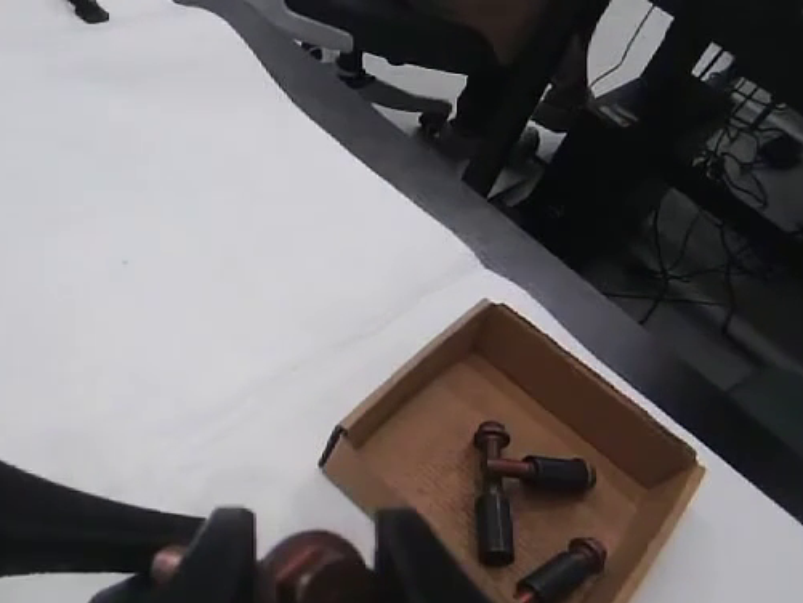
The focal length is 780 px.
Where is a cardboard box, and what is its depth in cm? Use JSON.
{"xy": [401, 453], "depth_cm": 44.2}
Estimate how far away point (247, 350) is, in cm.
46.0
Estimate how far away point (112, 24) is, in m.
0.627
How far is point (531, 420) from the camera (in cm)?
48.4
